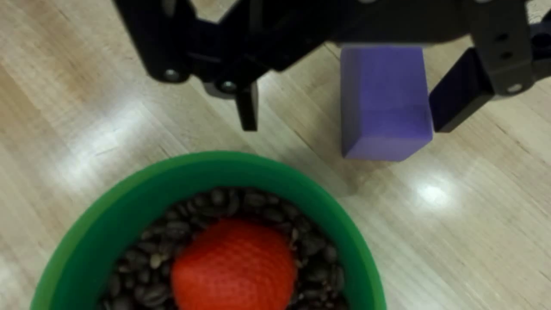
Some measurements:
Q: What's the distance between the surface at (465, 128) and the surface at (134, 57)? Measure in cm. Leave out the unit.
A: 24.1
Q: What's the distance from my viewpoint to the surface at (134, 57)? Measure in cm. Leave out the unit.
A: 22.8
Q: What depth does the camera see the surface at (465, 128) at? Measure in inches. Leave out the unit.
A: 8.7
